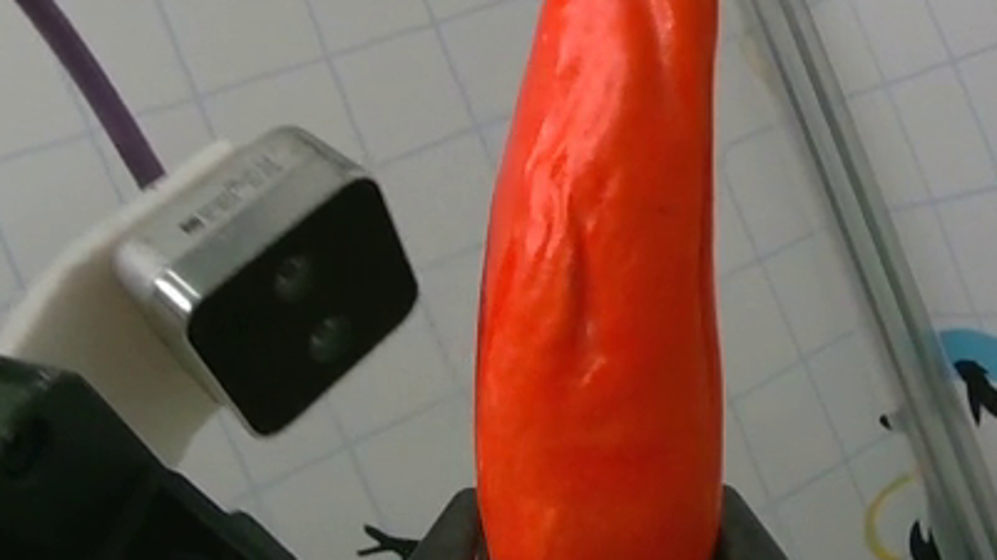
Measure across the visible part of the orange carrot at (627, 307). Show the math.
Real span ≈ 1.9 cm
Endpoints: (481, 307), (712, 307)
Span in pixels = 712 - 481 = 231 px
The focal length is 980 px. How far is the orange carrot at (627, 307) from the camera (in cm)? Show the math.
Depth = focal length · real span / span in pixels = 980 · 1.9 / 231 = 8.1 cm
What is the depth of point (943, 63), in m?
0.64
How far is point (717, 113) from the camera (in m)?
0.72
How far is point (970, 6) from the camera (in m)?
0.60
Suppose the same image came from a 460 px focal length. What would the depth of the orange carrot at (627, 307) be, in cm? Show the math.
Depth = focal length · real span / span in pixels = 460 · 1.9 / 231 = 3.8 cm
